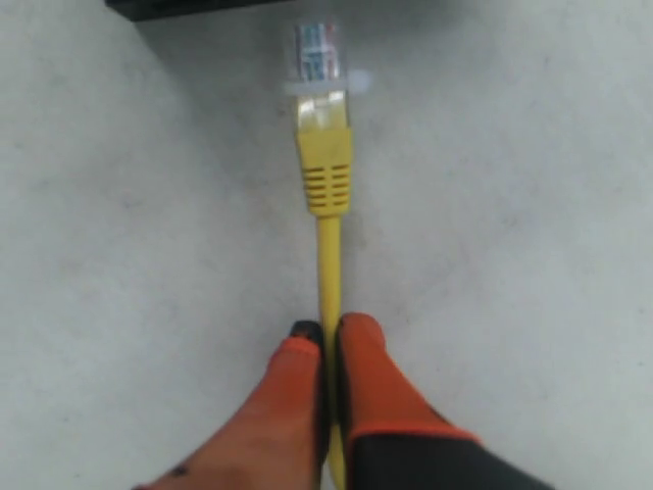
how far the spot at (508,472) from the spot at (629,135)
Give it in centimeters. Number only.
12.1
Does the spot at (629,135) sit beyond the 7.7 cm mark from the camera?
Yes.
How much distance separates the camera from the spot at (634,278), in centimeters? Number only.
15.8
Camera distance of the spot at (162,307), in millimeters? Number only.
136
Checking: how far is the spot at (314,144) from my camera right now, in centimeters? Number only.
10.4
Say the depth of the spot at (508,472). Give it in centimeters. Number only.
6.2
